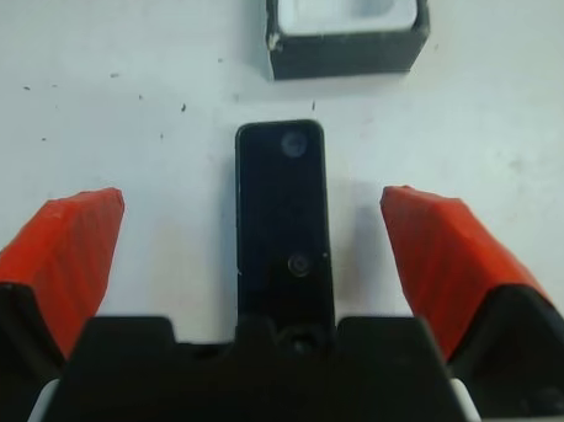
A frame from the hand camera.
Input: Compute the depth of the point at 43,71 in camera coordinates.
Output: 14.2 cm
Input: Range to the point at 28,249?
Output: 7.6 cm
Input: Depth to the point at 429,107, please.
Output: 13.7 cm
